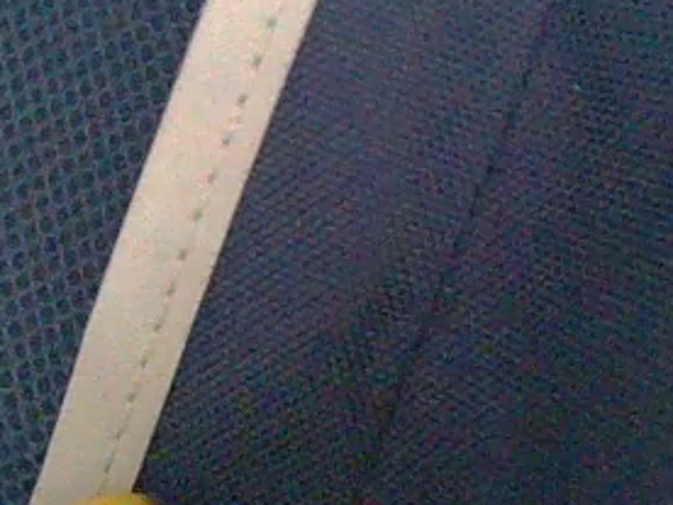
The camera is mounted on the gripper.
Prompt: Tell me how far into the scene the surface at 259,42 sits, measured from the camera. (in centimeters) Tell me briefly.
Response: The depth of the surface at 259,42 is 8.5 centimetres.

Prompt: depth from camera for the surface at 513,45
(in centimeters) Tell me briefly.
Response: The distance between the lens and the surface at 513,45 is 8.0 centimetres.

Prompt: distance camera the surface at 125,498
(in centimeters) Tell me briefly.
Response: From where the picture was taken, the surface at 125,498 is about 9.1 centimetres away.

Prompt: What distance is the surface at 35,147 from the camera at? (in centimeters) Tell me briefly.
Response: The range from the camera to the surface at 35,147 is 9.6 centimetres.

